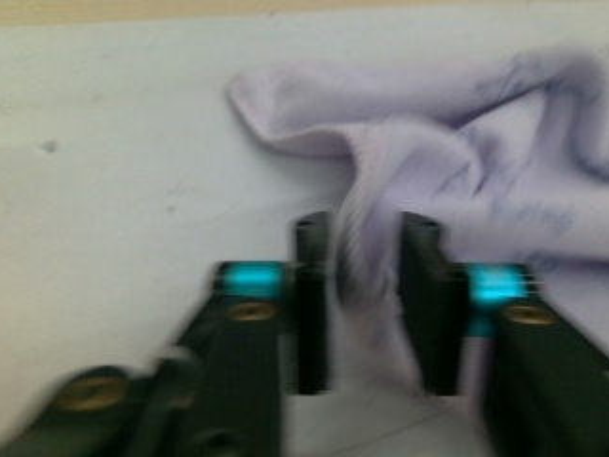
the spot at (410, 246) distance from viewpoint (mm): 93
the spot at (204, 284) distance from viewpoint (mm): 136
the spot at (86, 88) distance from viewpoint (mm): 188
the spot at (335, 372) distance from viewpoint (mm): 123
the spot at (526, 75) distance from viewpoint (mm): 184
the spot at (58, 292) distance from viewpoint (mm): 130
